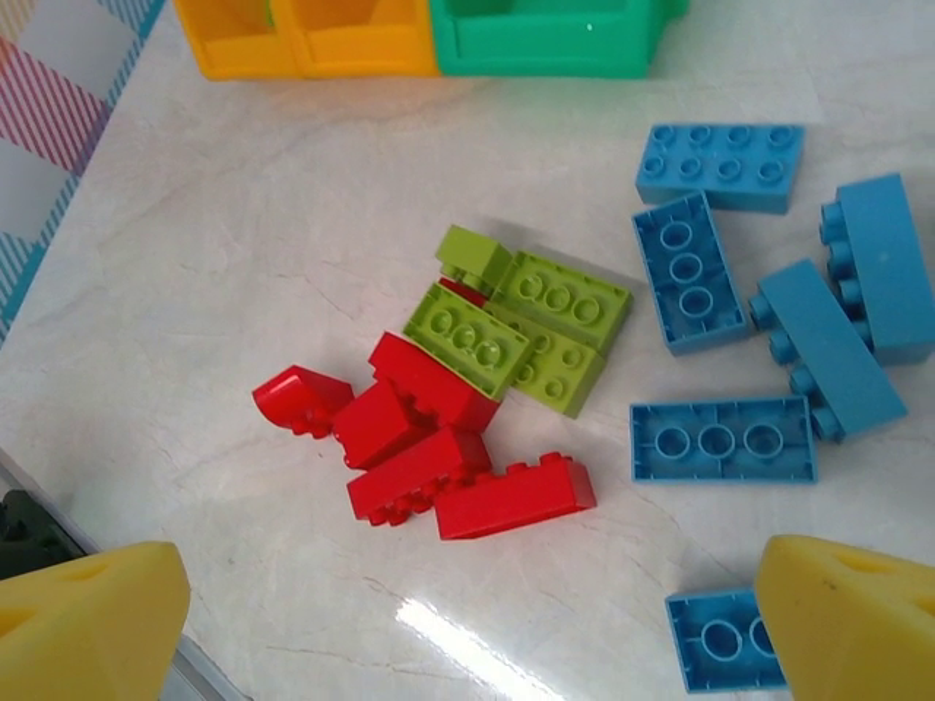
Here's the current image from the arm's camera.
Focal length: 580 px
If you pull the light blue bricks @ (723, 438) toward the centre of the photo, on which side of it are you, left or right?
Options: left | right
left
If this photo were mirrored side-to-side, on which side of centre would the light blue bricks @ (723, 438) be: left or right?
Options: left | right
left
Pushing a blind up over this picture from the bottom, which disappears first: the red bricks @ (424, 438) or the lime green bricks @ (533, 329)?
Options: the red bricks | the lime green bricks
the red bricks
